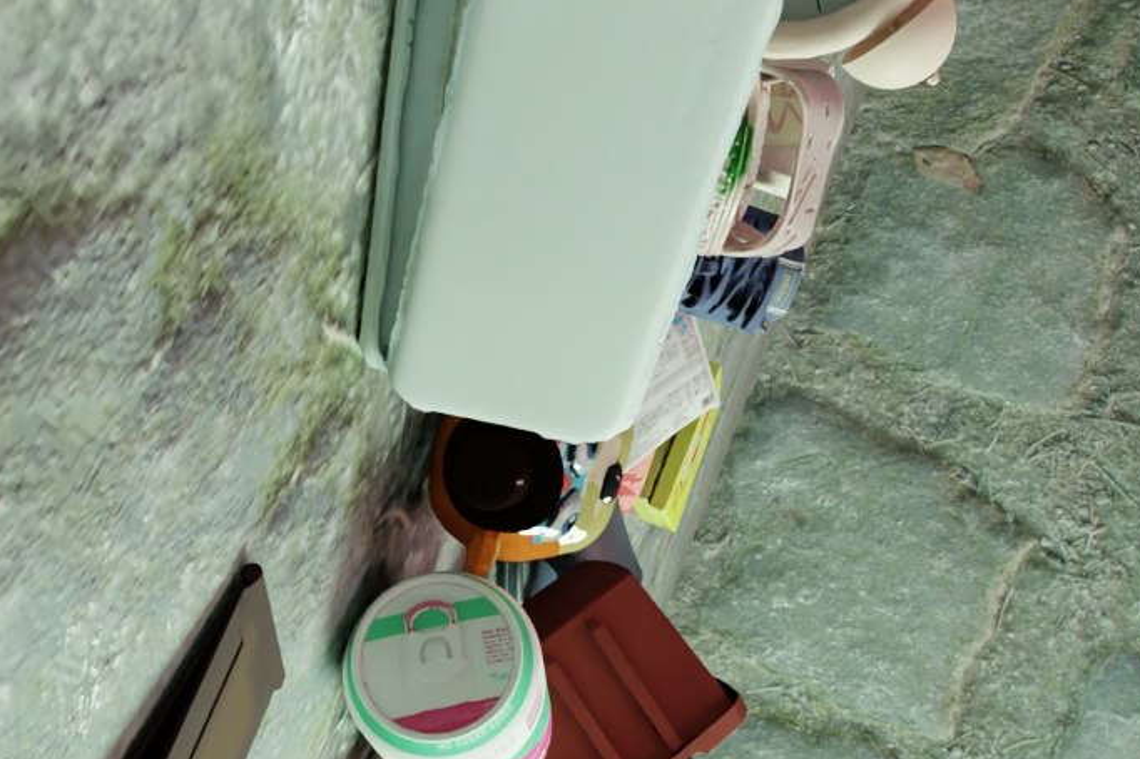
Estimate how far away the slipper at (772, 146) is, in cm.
74.8
